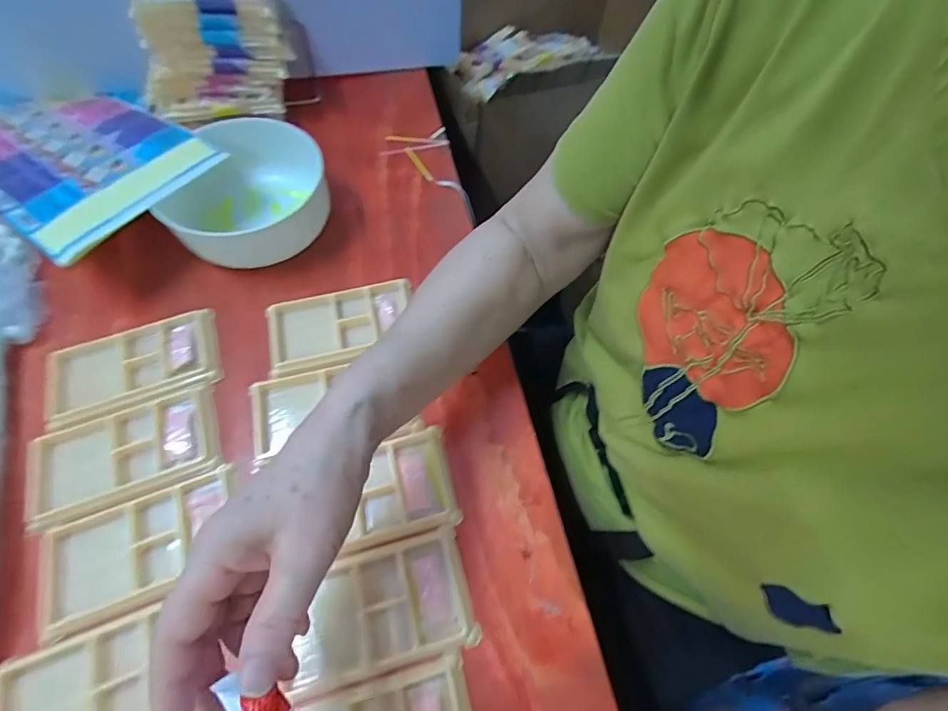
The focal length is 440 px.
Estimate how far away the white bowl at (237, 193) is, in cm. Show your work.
Edge pixels: (150, 208), (331, 208)
Actual size ~ 18.7 cm
Size in pixels = 331 - 150 = 181 px
Distance = focal length * actual size / size in pixels = 440 * 18.7 / 181 = 45.5 cm
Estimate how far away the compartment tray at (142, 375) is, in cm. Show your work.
Edge pixels: (45, 394), (219, 341)
Actual size ~ 16.3 cm
Size in pixels = sqrt((219 - 45)**2 + (394 - 341)**2) = 182 px
Distance = focal length * actual size / size in pixels = 440 * 16.3 / 182 = 39.4 cm
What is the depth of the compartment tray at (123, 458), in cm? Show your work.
Edge pixels: (25, 489), (217, 422)
Actual size ~ 16.7 cm
Size in pixels = sqrt((217 - 25)**2 + (489 - 422)**2) = 203 px
Distance = focal length * actual size / size in pixels = 440 * 16.7 / 203 = 36.2 cm
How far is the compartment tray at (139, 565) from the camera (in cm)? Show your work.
Edge pixels: (39, 558), (240, 479)
Actual size ~ 16.1 cm
Size in pixels = sqrt((240 - 39)**2 + (558 - 479)**2) = 216 px
Distance = focal length * actual size / size in pixels = 440 * 16.1 / 216 = 32.8 cm
